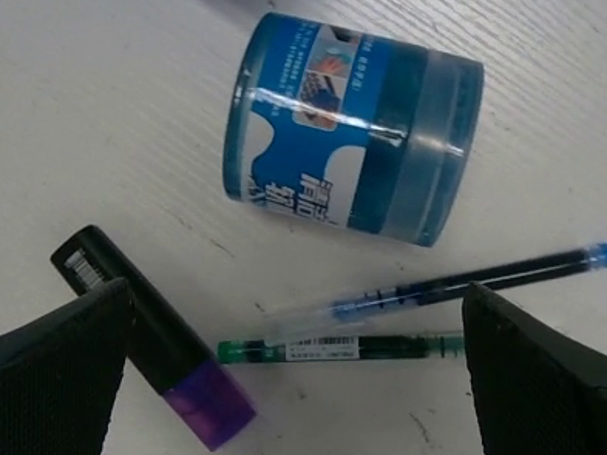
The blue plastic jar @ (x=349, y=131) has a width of 7.0 cm.
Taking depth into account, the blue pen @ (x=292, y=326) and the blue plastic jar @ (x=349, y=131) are 10.7 cm apart.
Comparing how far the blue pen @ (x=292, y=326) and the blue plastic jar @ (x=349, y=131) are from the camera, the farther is the blue pen.
